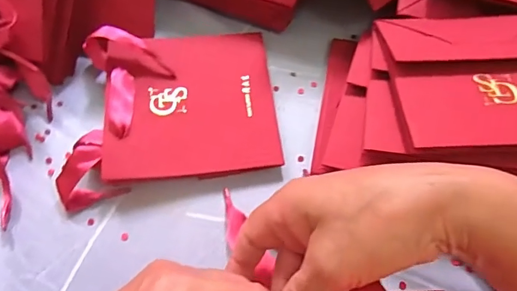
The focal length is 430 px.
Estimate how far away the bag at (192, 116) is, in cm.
36.2
